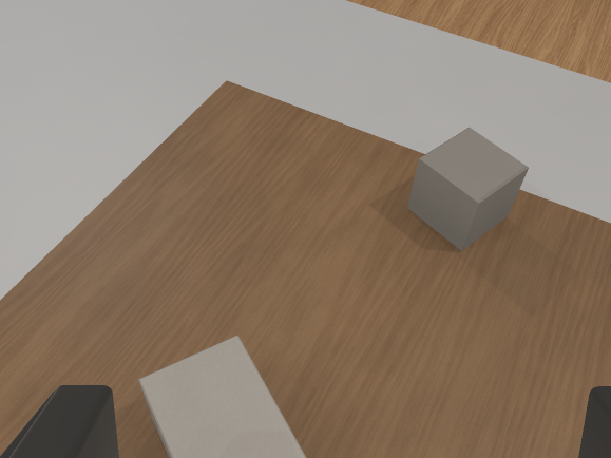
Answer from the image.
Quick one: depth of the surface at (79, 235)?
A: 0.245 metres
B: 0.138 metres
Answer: A
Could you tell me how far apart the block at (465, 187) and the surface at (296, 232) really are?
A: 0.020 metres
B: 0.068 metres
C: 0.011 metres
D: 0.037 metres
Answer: B
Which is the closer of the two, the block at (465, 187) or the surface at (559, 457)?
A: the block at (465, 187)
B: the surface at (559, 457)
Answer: B
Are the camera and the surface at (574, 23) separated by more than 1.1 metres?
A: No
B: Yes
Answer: B
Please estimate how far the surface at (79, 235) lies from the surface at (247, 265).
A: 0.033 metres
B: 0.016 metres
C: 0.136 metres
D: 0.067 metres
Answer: D
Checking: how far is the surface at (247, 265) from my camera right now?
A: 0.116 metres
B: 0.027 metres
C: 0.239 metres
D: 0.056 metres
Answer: C
